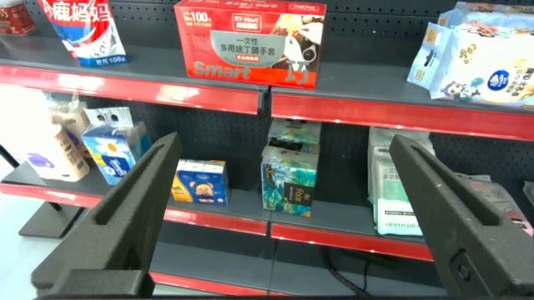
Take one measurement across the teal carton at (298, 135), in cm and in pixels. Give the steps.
True span ≈ 13.1 cm
Edges: (268, 133), (319, 138)
Span in the image = √((319 - 268)² + (138 - 133)²) = 51 px
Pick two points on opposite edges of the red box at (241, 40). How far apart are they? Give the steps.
True span ≈ 23.3 cm
Edges: (180, 37), (320, 46)
Span in the image = √((320 - 180)² + (46 - 37)²) = 140 px
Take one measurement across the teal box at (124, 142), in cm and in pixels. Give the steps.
True span ≈ 15.8 cm
Edges: (94, 160), (145, 131)
Span in the image = √((145 - 94)² + (160 - 131)²) = 59 px
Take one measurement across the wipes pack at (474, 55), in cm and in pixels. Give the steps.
True span ≈ 11.3 cm
Edges: (470, 101), (477, 24)
Span in the image = √((477 - 470)² + (101 - 24)²) = 77 px
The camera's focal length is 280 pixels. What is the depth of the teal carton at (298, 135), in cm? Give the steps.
Distance = focal length × true span / span in the image = 280 × 13.1 / 51 = 71.9 cm
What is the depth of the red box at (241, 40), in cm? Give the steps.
Distance = focal length × true span / span in the image = 280 × 23.3 / 140 = 46.6 cm
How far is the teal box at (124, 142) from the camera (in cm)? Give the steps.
Distance = focal length × true span / span in the image = 280 × 15.8 / 59 = 75.0 cm
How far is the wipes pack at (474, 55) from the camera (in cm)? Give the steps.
Distance = focal length × true span / span in the image = 280 × 11.3 / 77 = 41.1 cm
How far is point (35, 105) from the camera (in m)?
0.774
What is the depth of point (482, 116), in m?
0.436
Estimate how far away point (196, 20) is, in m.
0.437
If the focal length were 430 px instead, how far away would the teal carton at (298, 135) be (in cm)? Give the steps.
Distance = focal length × true span / span in the image = 430 × 13.1 / 51 = 110.5 cm
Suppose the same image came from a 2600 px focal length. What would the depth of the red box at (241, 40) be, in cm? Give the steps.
Distance = focal length × true span / span in the image = 2600 × 23.3 / 140 = 432.7 cm
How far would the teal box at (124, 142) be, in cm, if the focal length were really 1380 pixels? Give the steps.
Distance = focal length × true span / span in the image = 1380 × 15.8 / 59 = 369.6 cm
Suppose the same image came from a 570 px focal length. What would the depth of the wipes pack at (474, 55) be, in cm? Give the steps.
Distance = focal length × true span / span in the image = 570 × 11.3 / 77 = 83.6 cm
